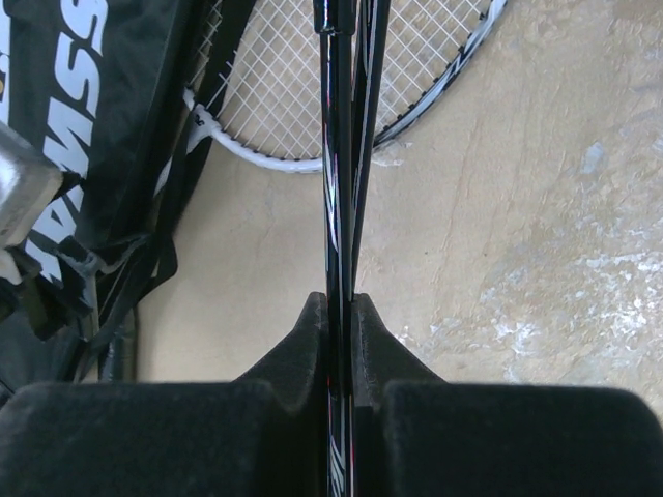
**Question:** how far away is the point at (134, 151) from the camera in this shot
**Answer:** 307 mm

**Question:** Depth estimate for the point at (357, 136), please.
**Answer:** 115 mm

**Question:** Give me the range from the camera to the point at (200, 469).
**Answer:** 30 mm

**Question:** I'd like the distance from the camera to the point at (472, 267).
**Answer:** 251 mm

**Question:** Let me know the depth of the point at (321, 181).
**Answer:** 279 mm

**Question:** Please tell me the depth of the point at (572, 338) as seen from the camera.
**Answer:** 236 mm

